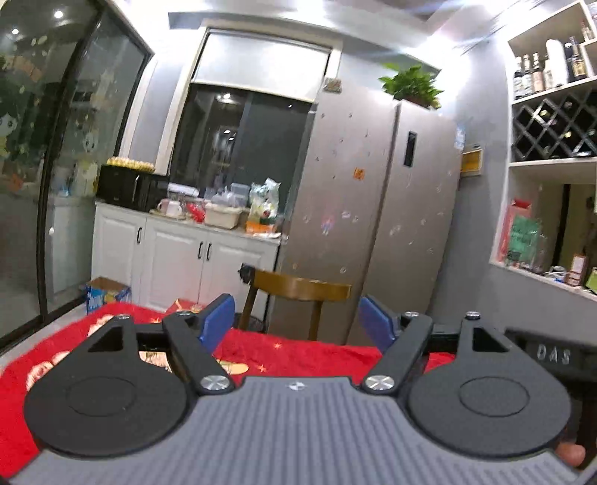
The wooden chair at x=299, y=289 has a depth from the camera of 1.1m.
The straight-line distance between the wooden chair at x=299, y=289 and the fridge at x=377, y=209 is 0.6m.
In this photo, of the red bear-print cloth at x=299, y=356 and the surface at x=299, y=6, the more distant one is the surface at x=299, y=6.
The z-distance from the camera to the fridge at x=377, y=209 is 1.4m.
